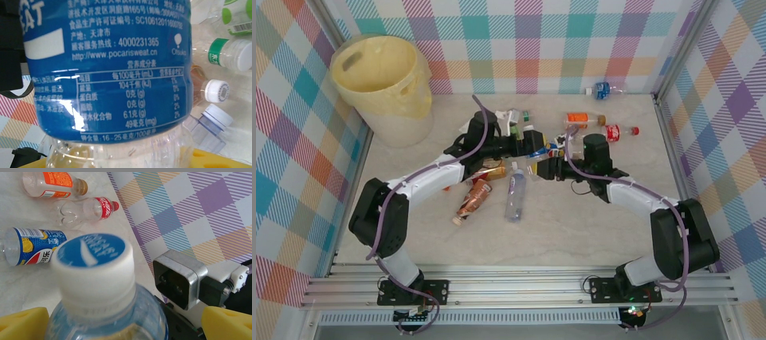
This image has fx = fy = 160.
Getting the TCP in line with the Pocari Sweat bottle located at (108, 63) takes 0.9 centimetres left and 5.7 centimetres up.
